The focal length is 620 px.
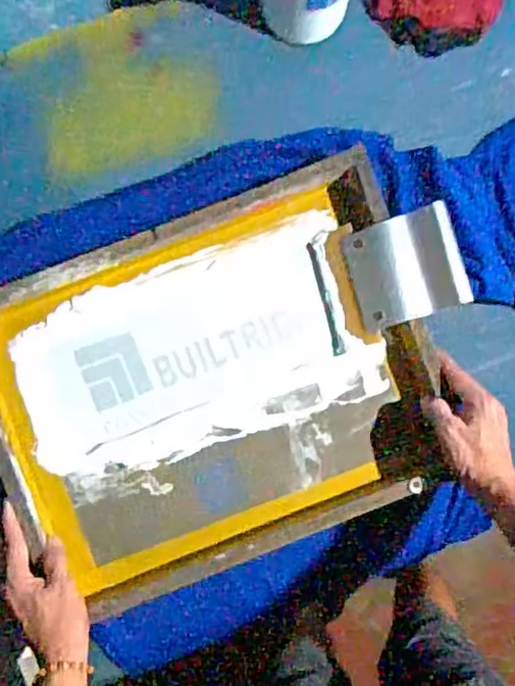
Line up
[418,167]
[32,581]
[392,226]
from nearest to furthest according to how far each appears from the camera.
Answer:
[32,581] → [392,226] → [418,167]

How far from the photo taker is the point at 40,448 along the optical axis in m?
0.658

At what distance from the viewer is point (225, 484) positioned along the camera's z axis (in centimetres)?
65.7

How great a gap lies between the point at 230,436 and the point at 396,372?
191 millimetres

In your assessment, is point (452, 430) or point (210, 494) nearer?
point (452, 430)

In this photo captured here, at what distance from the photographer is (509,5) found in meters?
0.728

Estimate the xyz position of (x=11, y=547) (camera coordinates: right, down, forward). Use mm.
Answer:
(-239, 200, 583)

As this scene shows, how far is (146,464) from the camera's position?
2.154 ft

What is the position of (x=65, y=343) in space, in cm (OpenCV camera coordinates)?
(-20.5, 0.4, 67.1)

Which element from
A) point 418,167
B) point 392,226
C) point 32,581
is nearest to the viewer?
point 32,581

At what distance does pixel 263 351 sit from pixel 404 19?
39.1 centimetres

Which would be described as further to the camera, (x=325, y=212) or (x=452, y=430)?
(x=325, y=212)

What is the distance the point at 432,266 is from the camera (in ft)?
2.036

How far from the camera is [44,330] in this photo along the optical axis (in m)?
0.668

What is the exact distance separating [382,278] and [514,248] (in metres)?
0.164

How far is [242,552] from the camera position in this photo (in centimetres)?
60.3

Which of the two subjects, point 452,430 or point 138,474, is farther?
point 138,474

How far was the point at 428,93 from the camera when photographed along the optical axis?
730mm

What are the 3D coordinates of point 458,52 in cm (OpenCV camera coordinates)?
(21.7, -30.6, 72.0)

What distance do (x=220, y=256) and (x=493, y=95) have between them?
34.3 centimetres

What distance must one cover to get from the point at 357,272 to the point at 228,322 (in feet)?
0.473

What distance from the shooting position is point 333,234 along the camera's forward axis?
26.29 inches

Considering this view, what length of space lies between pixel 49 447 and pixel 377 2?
59.9 cm
